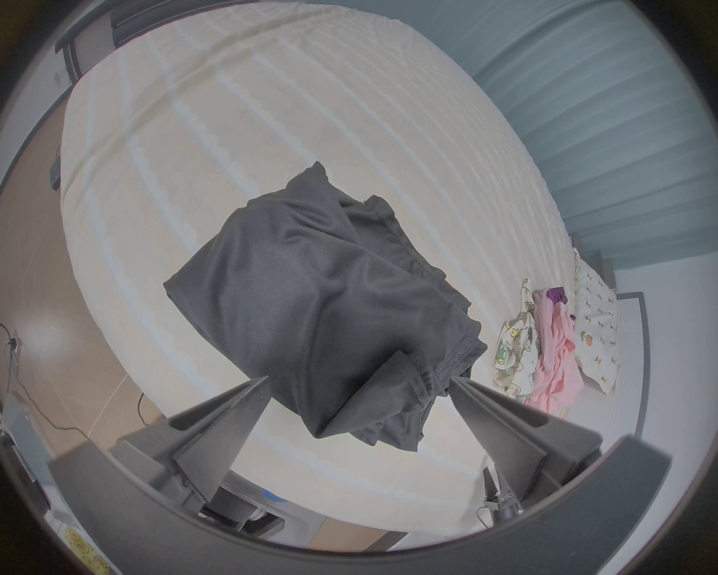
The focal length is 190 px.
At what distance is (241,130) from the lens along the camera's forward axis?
0.546 feet

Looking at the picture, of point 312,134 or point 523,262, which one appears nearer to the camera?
point 312,134

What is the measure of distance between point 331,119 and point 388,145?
0.089 meters

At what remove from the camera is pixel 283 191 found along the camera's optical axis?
0.176 metres

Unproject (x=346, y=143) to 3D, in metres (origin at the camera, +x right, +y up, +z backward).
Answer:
(-0.015, 0.188, -0.219)

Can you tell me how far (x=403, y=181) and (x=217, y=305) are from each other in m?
0.264

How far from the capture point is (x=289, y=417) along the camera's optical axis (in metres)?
0.160

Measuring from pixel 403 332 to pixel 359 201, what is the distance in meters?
0.143

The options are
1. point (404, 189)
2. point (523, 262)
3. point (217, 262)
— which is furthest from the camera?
point (523, 262)

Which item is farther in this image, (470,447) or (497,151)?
(497,151)

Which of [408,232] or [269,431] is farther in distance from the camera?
[408,232]

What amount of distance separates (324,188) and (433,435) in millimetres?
342

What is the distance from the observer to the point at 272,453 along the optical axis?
0.484ft

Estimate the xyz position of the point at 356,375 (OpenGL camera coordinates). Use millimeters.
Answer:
(-2, -83, -175)

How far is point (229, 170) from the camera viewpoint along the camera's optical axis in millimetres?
160

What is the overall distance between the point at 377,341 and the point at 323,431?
96mm

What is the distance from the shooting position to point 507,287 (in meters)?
0.329

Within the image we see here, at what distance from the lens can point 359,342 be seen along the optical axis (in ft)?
0.570

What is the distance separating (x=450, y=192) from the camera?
287 mm

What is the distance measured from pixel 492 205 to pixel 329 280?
398 mm

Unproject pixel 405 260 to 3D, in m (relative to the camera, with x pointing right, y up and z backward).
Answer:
(0.053, 0.031, -0.214)

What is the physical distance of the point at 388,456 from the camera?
195 millimetres

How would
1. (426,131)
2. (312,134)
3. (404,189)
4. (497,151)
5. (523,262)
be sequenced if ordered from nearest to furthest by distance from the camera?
1. (312,134)
2. (404,189)
3. (426,131)
4. (523,262)
5. (497,151)
